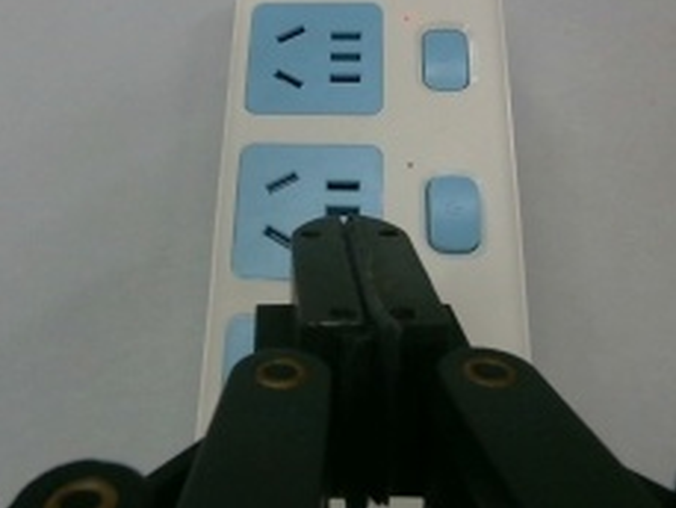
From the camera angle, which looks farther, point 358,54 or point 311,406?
point 358,54

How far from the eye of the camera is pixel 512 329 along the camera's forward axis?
14.3 centimetres

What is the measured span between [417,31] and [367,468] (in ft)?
0.393

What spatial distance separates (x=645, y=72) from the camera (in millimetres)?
194

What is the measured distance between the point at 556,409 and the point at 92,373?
131mm

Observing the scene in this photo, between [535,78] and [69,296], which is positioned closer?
[69,296]

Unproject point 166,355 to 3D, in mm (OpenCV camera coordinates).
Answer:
(-45, 27, 167)

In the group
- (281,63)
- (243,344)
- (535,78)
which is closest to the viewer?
(243,344)

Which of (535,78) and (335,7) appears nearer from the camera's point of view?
(335,7)

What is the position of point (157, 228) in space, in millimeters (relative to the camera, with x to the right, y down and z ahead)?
(-51, -7, 177)

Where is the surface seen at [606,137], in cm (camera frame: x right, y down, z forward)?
(7.6, -3.4, 18.7)

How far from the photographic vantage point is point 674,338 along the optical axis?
17.0 centimetres

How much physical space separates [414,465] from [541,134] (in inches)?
5.21

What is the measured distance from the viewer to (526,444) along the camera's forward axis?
0.063m

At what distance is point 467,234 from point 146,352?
8.8 centimetres

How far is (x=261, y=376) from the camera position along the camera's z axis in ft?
0.240

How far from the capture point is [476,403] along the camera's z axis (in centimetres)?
6.9

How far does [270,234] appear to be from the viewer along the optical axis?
0.147 meters

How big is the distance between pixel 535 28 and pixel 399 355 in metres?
0.154

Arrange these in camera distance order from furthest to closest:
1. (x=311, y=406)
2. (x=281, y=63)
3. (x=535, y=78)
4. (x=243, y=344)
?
(x=535, y=78) > (x=281, y=63) > (x=243, y=344) > (x=311, y=406)

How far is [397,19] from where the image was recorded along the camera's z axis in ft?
0.542

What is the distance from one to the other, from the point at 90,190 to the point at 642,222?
0.507ft

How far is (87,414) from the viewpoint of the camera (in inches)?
6.36
